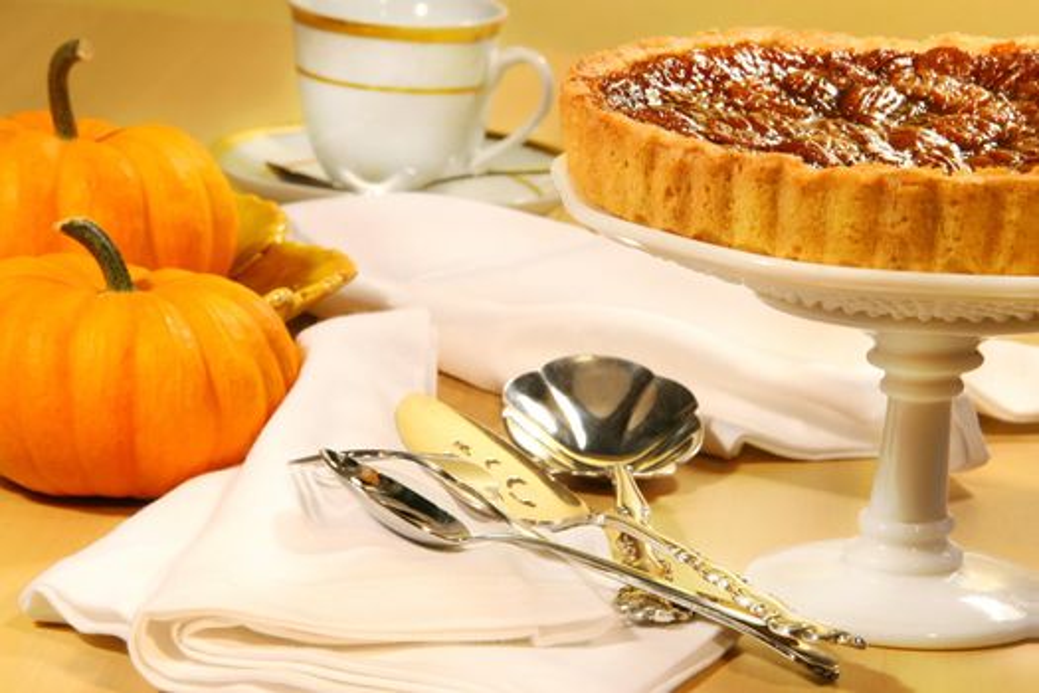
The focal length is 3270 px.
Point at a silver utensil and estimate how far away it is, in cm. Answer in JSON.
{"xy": [519, 533], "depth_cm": 96.3}
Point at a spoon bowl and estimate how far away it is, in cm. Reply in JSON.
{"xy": [604, 412], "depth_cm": 107.5}
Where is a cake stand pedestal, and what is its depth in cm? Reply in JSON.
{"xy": [911, 511], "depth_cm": 99.8}
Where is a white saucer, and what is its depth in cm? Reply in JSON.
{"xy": [301, 157], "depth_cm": 143.0}
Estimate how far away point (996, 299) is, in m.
0.90
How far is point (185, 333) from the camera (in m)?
1.04
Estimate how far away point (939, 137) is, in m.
0.96
